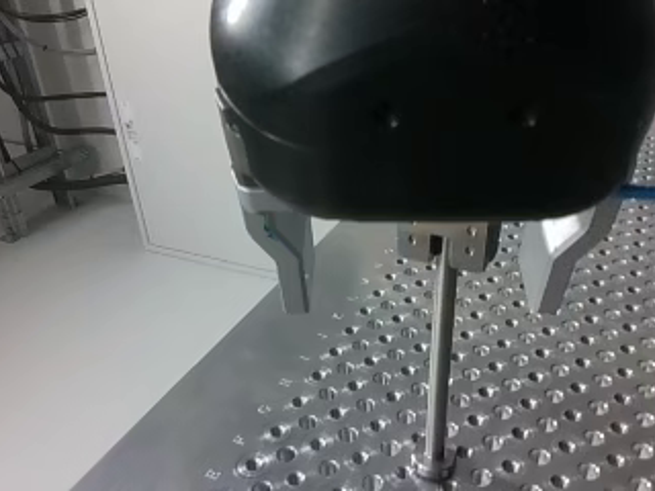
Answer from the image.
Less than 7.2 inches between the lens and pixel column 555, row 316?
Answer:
no
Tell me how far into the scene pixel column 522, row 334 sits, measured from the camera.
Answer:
Roughly 13.1 inches from the viewpoint.
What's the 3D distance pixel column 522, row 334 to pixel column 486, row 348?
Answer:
Around 1.0 inches.
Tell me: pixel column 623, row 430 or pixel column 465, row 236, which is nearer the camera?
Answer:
Pixel column 465, row 236 is closer to the camera.
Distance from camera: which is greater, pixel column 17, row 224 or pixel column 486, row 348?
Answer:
pixel column 17, row 224
